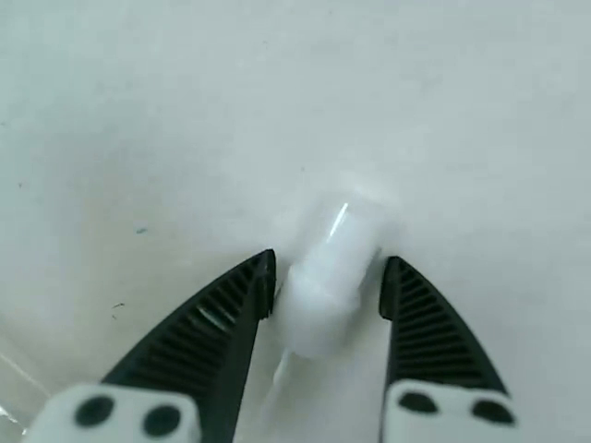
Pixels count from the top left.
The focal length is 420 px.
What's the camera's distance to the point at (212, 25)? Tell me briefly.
Maybe 11.9 cm.

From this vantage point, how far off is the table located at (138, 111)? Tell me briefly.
Around 12.6 cm.

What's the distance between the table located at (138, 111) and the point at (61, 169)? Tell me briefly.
Just about 3.2 cm.

